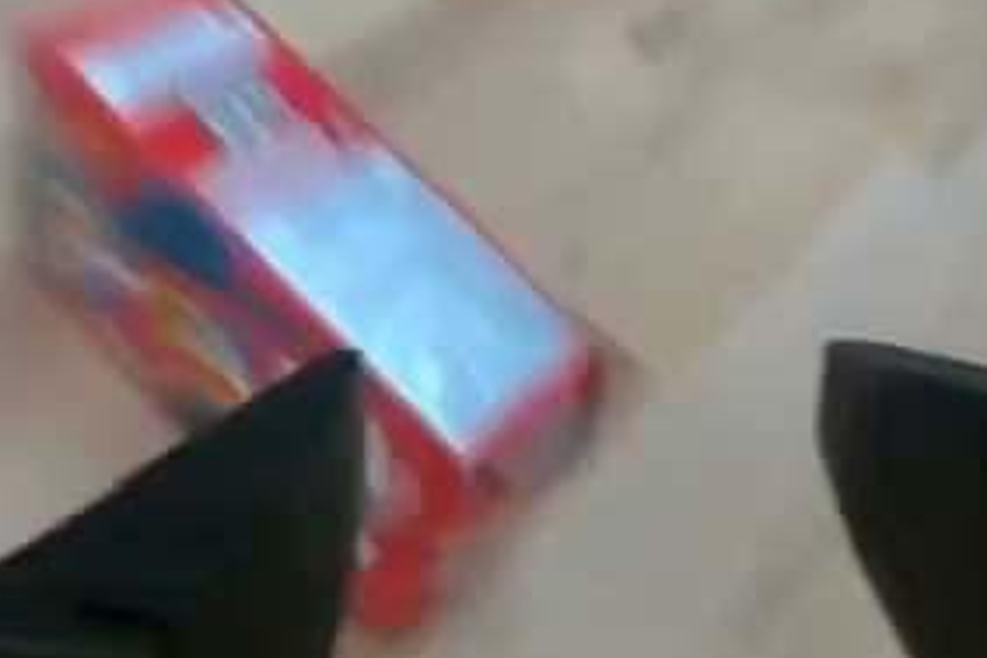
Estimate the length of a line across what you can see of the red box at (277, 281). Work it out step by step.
Physical size ≈ 12.7 cm
Endpoints: (29, 33), (502, 505)
Size in pixels = √((502 - 29)² + (505 - 33)²) = 668 px
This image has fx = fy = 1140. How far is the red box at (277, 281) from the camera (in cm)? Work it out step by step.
Depth = focal length · physical size / size in pixels = 1140 · 12.7 / 668 = 21.7 cm
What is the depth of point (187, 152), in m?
0.21
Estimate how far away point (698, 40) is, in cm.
41.4
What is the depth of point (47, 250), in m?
0.26
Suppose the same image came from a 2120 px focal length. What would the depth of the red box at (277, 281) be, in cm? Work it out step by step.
Depth = focal length · physical size / size in pixels = 2120 · 12.7 / 668 = 40.3 cm
